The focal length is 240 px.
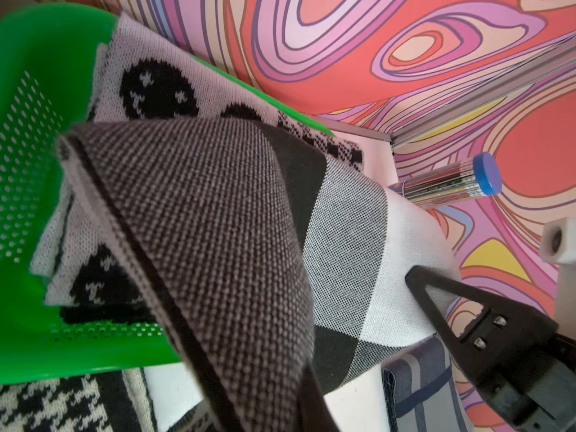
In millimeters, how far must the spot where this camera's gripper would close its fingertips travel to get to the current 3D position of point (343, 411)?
398

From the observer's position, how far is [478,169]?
0.402m

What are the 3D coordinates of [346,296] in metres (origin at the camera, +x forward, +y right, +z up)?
(0.201, 0.047, -0.061)

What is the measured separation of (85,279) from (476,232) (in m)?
0.712

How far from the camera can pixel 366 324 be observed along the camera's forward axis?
0.212 metres

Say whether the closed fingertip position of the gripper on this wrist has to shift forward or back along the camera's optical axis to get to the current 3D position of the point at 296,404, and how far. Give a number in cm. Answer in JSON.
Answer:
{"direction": "back", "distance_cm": 3.9}

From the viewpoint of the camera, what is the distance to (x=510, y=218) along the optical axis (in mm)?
536

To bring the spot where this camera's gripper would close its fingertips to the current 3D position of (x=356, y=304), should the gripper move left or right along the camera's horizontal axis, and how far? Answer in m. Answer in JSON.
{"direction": "right", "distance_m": 0.061}

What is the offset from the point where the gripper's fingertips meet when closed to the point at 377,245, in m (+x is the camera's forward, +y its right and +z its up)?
(0.110, 0.079, 0.026)

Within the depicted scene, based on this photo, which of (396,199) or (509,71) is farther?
(509,71)

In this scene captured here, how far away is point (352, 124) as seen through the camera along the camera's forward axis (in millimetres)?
597

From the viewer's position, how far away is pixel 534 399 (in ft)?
0.529

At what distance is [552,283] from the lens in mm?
492

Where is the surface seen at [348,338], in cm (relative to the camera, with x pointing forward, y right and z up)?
(20.9, 5.0, -9.7)

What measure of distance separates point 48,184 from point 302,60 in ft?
1.166

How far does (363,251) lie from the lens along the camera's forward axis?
20.0cm

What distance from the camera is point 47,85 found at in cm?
19.5

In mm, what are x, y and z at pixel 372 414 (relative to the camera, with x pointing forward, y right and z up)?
(433, 145, -323)

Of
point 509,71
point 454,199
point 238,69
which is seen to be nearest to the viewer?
point 238,69

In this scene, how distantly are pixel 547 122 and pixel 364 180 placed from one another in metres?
0.539

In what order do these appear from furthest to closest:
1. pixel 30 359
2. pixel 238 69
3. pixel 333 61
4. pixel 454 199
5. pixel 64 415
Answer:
1. pixel 454 199
2. pixel 333 61
3. pixel 238 69
4. pixel 64 415
5. pixel 30 359

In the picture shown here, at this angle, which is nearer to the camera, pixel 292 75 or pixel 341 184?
pixel 341 184

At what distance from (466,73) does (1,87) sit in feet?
2.199

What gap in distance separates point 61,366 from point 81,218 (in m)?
0.088

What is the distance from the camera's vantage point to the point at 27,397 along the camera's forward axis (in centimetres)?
16.4

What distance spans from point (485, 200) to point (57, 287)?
72.9 centimetres
